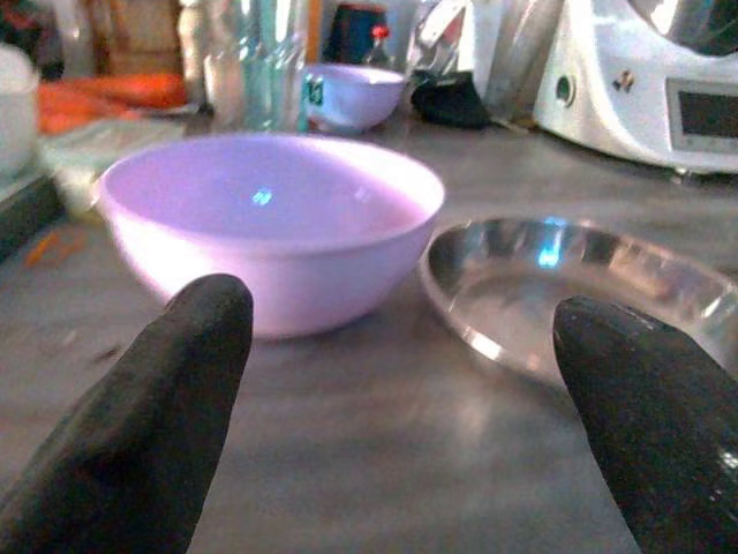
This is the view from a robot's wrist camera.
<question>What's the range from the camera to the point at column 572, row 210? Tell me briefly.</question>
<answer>Close to 386 millimetres.</answer>
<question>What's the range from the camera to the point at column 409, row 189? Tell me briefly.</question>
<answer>Close to 234 millimetres.</answer>
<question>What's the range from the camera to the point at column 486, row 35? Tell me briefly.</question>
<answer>Close to 626 millimetres.</answer>
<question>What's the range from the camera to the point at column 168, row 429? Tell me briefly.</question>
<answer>Close to 61 millimetres.</answer>
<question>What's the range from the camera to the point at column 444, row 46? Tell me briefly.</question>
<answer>Close to 635 millimetres.</answer>
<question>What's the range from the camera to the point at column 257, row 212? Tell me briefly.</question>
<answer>Close to 248 millimetres.</answer>
